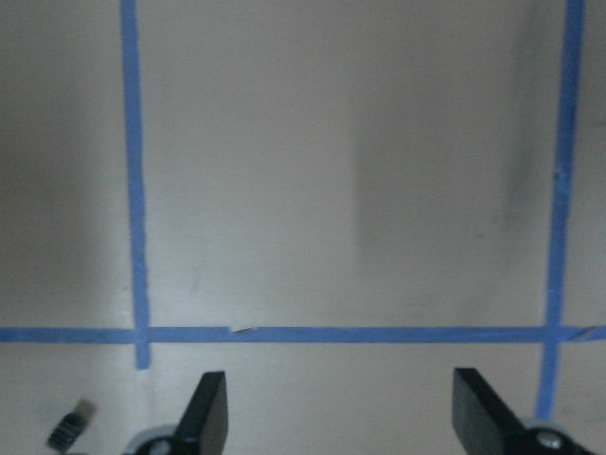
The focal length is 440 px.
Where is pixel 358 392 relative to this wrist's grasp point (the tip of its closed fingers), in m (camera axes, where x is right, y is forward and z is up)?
(0.021, 0.110, -0.044)

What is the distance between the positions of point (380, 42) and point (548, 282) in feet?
0.551

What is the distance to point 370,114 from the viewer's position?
24.7cm

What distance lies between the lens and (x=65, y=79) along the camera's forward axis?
9.91 inches

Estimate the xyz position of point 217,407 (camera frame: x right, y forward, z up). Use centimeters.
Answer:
(-2.7, 13.4, -5.4)

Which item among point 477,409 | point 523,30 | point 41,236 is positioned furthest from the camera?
point 41,236

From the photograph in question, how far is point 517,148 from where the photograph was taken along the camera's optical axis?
0.807 ft

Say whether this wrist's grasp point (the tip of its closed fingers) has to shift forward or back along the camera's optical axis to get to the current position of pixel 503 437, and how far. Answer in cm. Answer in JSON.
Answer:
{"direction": "back", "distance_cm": 5.0}

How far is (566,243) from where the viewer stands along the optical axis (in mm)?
252

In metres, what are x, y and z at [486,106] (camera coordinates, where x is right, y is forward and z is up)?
(0.100, 0.244, 0.067)

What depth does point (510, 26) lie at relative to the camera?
0.778ft

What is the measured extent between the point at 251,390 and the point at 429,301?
12.2 centimetres

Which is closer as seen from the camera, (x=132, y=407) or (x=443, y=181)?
(x=443, y=181)

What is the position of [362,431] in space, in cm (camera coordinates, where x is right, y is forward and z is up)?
(3.6, 27.4, -12.7)

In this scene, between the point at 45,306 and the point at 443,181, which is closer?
the point at 443,181

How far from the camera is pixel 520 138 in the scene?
0.804 ft

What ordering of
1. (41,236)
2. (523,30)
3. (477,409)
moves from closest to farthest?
(477,409)
(523,30)
(41,236)

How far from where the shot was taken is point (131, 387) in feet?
0.907

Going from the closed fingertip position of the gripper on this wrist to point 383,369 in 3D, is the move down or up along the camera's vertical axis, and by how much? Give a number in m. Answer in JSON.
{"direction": "down", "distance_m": 0.028}

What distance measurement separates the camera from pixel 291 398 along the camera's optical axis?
27.3cm

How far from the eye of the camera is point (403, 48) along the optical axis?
0.241m

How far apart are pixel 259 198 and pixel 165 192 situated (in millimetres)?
56

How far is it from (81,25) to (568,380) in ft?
1.152

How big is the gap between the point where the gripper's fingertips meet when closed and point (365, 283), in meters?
0.106

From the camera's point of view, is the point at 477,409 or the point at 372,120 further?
the point at 372,120

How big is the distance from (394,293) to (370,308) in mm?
17

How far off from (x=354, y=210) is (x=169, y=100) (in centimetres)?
12.3
